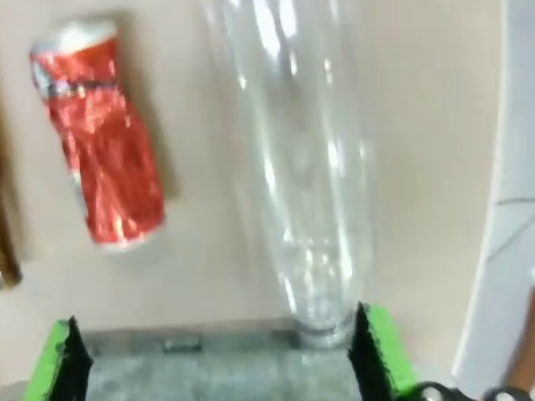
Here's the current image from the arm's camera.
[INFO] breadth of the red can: 48 mm
